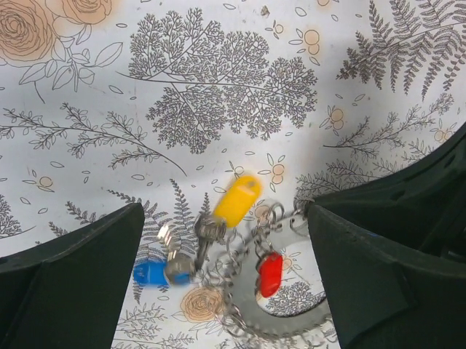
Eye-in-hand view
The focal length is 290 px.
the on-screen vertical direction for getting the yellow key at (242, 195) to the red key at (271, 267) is down
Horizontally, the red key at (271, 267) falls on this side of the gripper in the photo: right
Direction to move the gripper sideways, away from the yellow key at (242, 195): left.
